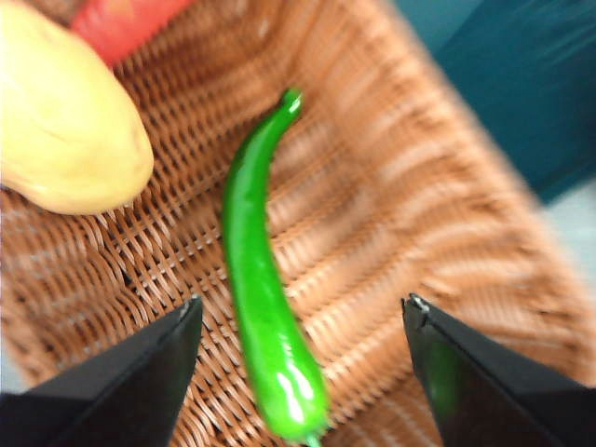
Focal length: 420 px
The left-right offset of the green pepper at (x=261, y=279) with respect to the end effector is 2cm left.
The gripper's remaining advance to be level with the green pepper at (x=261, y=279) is 5cm.
